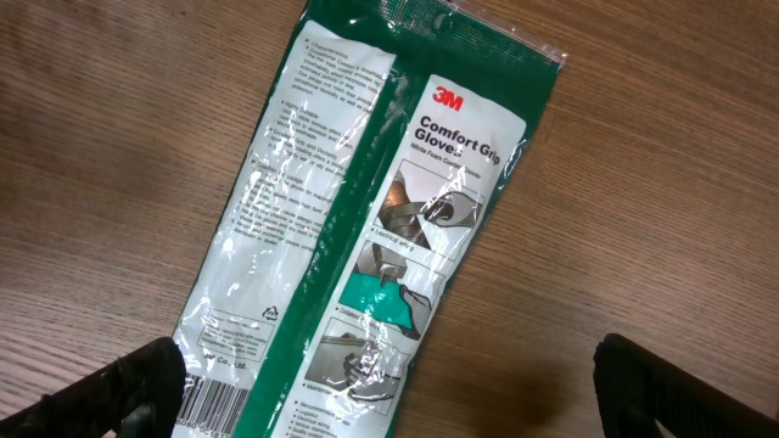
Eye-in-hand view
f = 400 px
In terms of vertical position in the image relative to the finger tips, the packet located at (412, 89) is further up.
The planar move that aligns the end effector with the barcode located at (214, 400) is 4 in left and 4 in down.
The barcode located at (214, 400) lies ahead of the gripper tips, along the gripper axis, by 3 in.
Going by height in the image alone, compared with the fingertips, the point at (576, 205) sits higher.
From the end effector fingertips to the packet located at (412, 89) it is 6 in.
